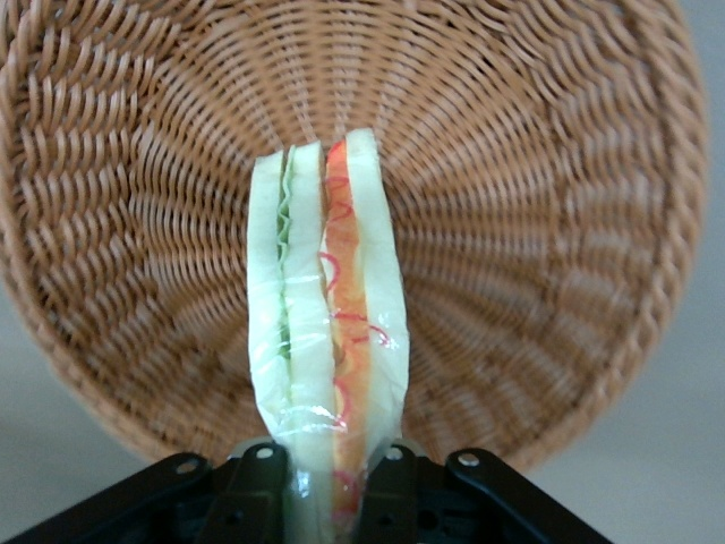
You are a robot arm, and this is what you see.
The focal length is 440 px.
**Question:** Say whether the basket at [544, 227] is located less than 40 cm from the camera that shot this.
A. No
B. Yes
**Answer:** B.

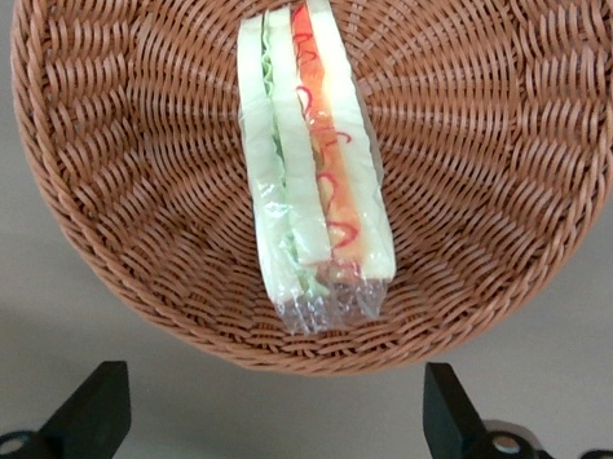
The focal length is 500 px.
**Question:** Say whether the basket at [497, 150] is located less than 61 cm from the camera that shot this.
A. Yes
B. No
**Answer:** A.

